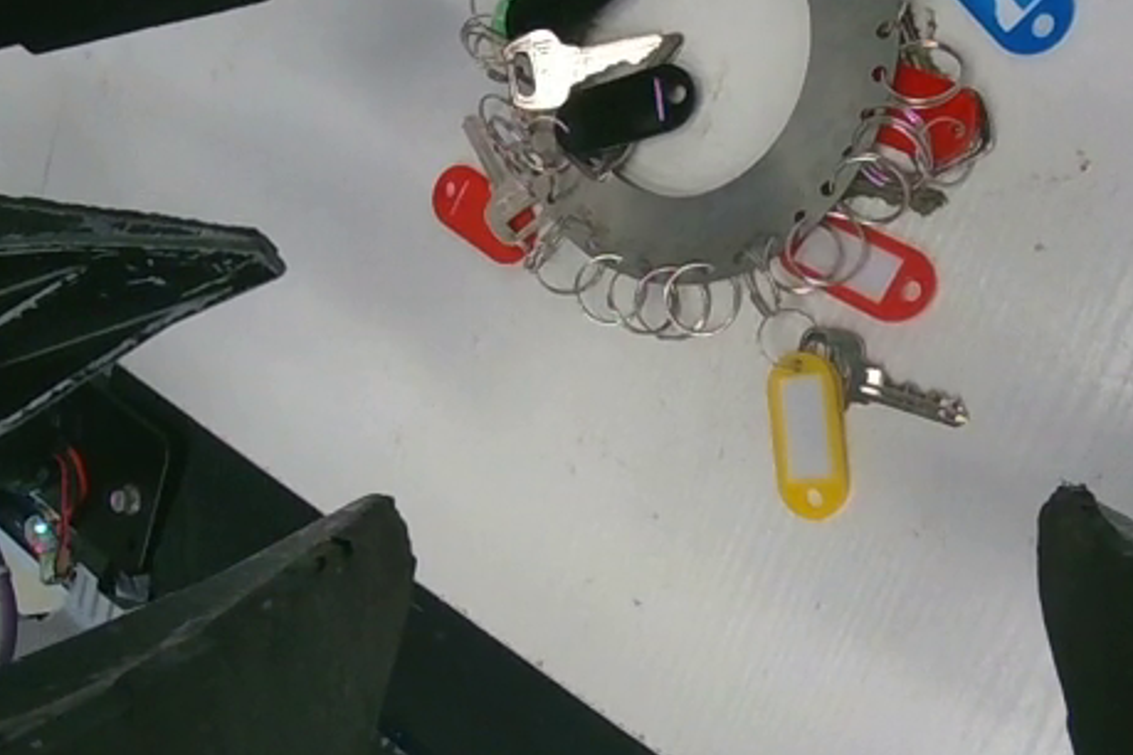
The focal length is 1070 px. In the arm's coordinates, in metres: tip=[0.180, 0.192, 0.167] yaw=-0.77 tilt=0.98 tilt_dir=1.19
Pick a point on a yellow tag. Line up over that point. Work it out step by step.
Yellow tag: pixel (810, 467)
Spot straight below the gripper: (1009, 450)
Error right in the image ≈ -0.057 m
Error up in the image ≈ -0.007 m
Image right, in the arm's axes = (cos(yaw), sin(yaw)) = (cos(-0.77), sin(-0.77)) = (0.718, -0.696)
Image up, in the arm's axes = (-sin(yaw), cos(yaw)) = (0.696, 0.718)
Move = error right × image right + error up × image up = -0.057 × (0.718, -0.696) + (-0.007) × (0.696, 0.718) = (-0.046, 0.035) m
New position = tip + move = (0.180, 0.192) + (-0.046, 0.035) = (0.134, 0.227) m
Distance to move = √((-0.046)² + 0.035²) = 0.058 m
Lined up to begin with (within 0.02 m)? 0.058 ≥ 0.02, so no
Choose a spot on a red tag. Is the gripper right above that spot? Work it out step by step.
Red tag: pixel (462, 188)
Spot straight below the gripper: (1009, 450)
Error right in the image ≈ -0.191 m
Error up in the image ≈ 0.086 m
Image right, in the arm's axes = (cos(yaw), sin(yaw)) = (cos(-0.77), sin(-0.77)) = (0.718, -0.696)
Image up, in the arm's axes = (-sin(yaw), cos(yaw)) = (0.696, 0.718)
Move = error right × image right + error up × image up = -0.191 × (0.718, -0.696) + 0.086 × (0.696, 0.718) = (-0.077, 0.195) m
New position = tip + move = (0.180, 0.192) + (-0.077, 0.195) = (0.103, 0.387) m
Distance to move = √((-0.077)² + 0.195²) = 0.210 m
Lined up (within 0.02 m)? 0.210 ≥ 0.02, so no
